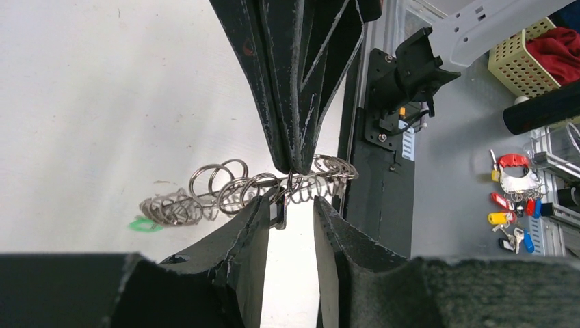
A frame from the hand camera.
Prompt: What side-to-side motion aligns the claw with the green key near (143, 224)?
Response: Left by 16.7 cm

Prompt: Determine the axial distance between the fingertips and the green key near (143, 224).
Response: 8.0 cm

